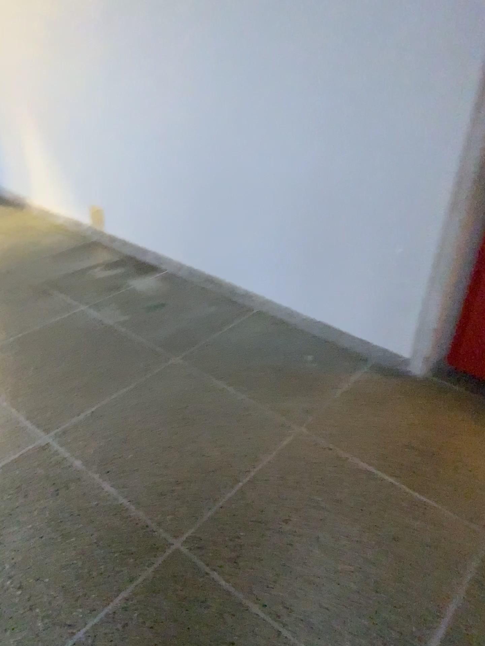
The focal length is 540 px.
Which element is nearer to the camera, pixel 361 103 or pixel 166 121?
pixel 361 103

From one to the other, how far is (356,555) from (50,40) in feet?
10.4

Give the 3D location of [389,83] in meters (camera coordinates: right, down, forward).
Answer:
(0.56, -0.88, 2.02)

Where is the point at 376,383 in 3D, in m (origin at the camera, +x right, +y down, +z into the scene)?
(0.60, 0.30, 2.37)

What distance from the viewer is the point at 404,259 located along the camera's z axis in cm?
226

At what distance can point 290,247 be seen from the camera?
8.59ft

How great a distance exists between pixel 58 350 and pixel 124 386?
424 millimetres

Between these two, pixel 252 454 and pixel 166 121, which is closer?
pixel 252 454

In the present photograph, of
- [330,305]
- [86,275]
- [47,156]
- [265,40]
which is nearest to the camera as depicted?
[265,40]

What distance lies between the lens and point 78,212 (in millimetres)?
3631

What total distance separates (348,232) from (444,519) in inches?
48.4

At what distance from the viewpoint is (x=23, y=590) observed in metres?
1.49

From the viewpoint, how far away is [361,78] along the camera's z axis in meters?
2.08

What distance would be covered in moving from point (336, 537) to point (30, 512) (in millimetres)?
972

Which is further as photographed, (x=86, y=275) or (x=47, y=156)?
(x=47, y=156)

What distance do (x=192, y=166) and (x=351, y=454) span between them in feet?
5.53

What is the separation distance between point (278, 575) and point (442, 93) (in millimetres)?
1701

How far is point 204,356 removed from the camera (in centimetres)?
249

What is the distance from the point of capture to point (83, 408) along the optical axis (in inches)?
84.1

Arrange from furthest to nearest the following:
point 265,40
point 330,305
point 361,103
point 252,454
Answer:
point 330,305 > point 265,40 > point 361,103 > point 252,454

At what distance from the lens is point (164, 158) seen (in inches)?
115

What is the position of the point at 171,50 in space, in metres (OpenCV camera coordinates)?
(-0.34, -1.30, 2.62)

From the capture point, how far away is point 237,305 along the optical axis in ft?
9.50
